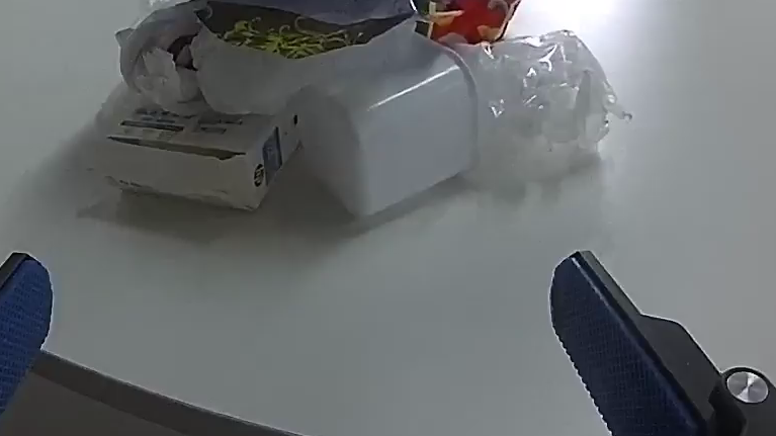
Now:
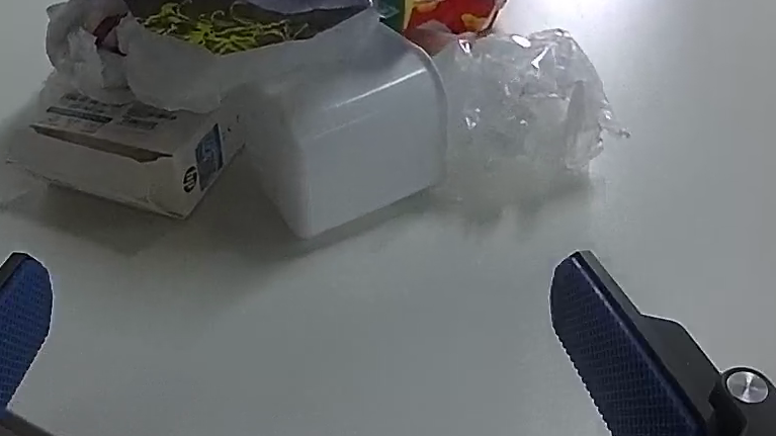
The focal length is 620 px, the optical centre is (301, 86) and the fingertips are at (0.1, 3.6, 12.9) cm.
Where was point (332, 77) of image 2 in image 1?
[379, 78]
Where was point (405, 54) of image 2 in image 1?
[438, 55]
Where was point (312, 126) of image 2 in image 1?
[367, 119]
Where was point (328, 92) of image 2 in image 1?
[377, 90]
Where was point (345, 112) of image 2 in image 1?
[394, 106]
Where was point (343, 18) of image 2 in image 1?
[391, 26]
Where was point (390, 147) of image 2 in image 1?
[431, 135]
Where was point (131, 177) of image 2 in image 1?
[207, 175]
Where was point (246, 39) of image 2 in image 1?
[314, 46]
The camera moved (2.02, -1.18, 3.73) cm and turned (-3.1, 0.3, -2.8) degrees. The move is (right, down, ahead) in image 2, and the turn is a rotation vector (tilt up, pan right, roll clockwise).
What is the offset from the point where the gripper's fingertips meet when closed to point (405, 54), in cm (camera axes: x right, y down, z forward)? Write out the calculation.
Same point in image 1: (438, 55)
Lens distortion: too large to triangulate
Estimated depth ≈ 21.3 cm
Right of the camera = (x - centre x) · depth / focal length = (405 - 301) · 21.3 / 620 = 3.6 cm
Down from the camera = (y - centre y) · depth / focal length = (54 - 86) · 21.3 / 620 = -1.1 cm
Offset = (right, down, depth) - fingertips = (3.6, -1.1, 21.3) - (0.1, 3.6, 12.9) = (3.5, -4.7, 8.4) cm
Between the fingers? no
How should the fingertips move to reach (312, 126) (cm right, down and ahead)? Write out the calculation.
Same point in image 1: (367, 119)
Lens distortion: small
With the camera's turn undone = (367, 119) rotated by (3.1, -0.3, 2.8) degrees = (363, 89)
Parallax in x = 363 - 312 = 51 px
Pixels from centre = 363 - 301 = 62 px
Depth = (focal length · move right - pixels from centre · move ahead) / parallax = (620 · 2.02 - 62 · 3.73) / 51 = (1252.4 - 231.26) / 51 = 1021.14 / 51 = 20.0 cm
Right of the camera = (x - centre x) · depth / focal length = (312 - 301) · 20.0 / 620 = 0.4 cm
Down from the camera = (y - centre y) · depth / focal length = (126 - 86) · 20.0 / 620 = 1.3 cm
Offset = (right, down, depth) - fingertips = (0.4, 1.3, 20.0) - (0.1, 3.6, 12.9) = (0.3, -2.3, 7.1) cm
Between the fingers? no
